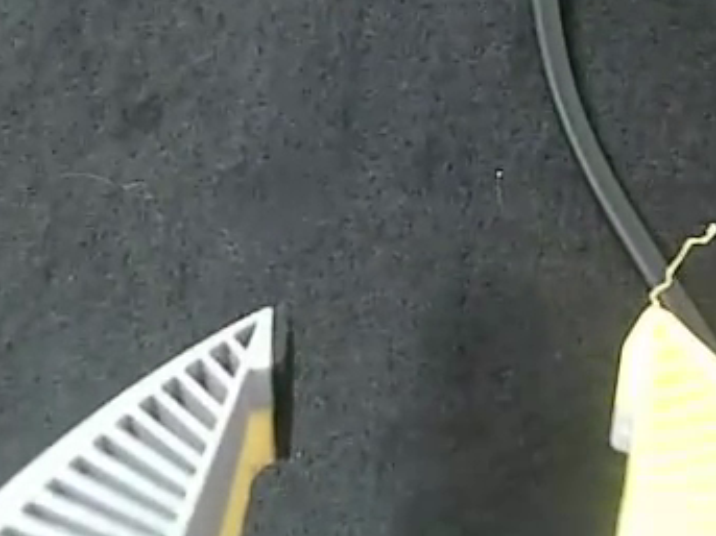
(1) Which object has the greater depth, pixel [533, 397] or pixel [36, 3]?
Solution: pixel [36, 3]
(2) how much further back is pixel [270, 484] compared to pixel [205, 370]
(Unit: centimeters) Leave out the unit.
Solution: 5.3
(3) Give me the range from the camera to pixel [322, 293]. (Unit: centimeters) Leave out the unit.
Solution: 17.0
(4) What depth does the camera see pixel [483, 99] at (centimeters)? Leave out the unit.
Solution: 17.0
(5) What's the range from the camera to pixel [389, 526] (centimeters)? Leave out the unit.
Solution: 16.1
